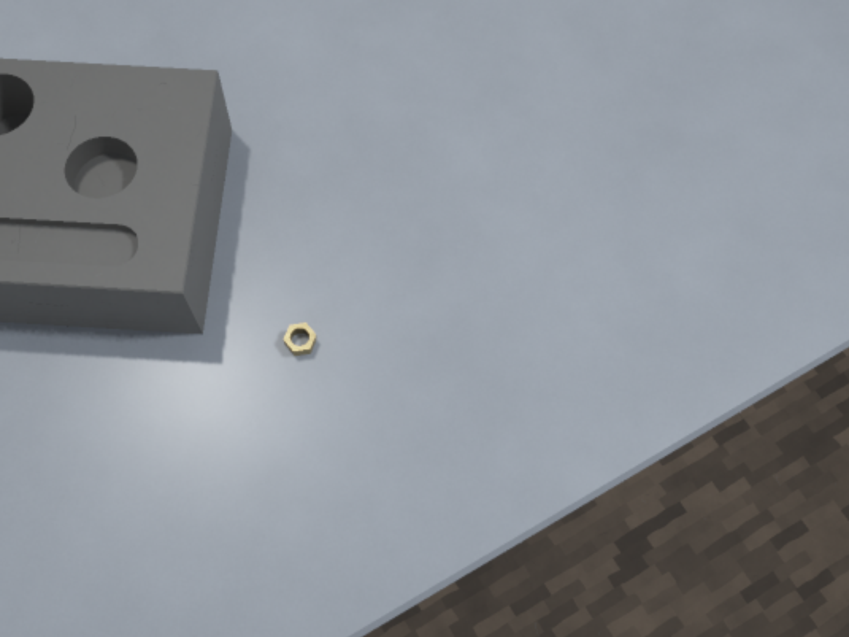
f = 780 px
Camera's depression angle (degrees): 67
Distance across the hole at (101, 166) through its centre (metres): 0.023
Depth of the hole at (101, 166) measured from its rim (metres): 0.009
